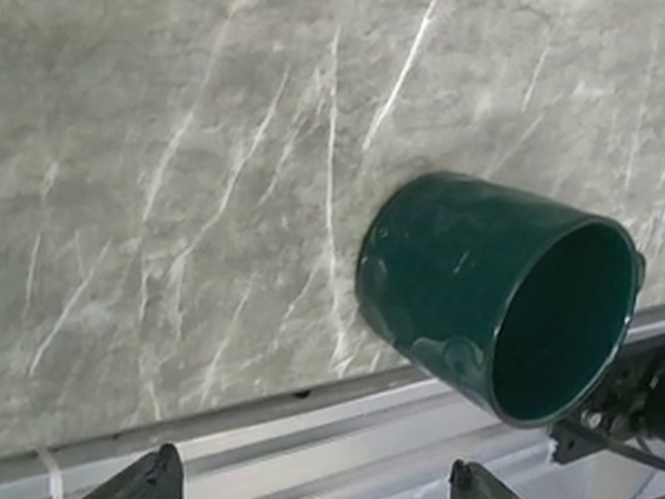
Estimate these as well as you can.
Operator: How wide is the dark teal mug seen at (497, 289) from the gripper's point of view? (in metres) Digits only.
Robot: 0.081
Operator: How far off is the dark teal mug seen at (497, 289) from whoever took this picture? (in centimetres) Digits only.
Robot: 31.5
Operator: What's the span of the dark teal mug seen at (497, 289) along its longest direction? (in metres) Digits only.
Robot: 0.117
